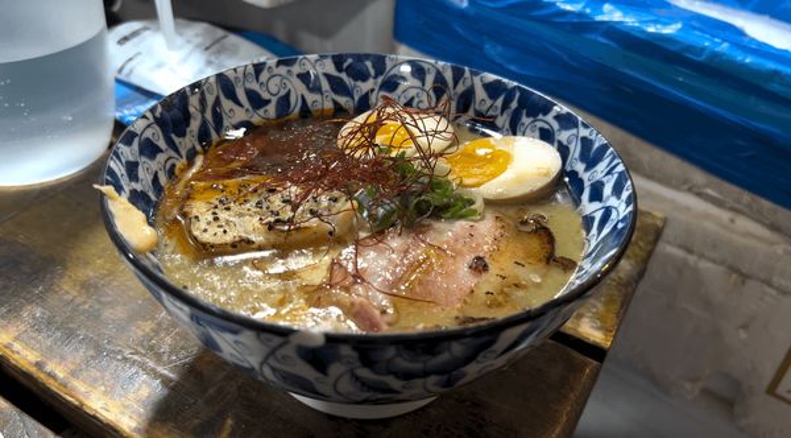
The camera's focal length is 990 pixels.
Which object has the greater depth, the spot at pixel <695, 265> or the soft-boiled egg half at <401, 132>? spot at pixel <695, 265>
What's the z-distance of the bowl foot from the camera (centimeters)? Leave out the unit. 39.2
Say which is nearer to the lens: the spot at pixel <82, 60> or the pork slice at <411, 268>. pork slice at <411, 268>
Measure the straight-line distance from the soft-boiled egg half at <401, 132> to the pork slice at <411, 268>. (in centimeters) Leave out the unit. 10.2
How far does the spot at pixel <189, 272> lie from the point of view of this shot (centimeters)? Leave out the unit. 40.6
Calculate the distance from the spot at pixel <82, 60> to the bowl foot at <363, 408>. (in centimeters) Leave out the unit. 26.0
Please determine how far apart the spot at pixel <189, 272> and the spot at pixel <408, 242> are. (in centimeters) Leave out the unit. 9.1
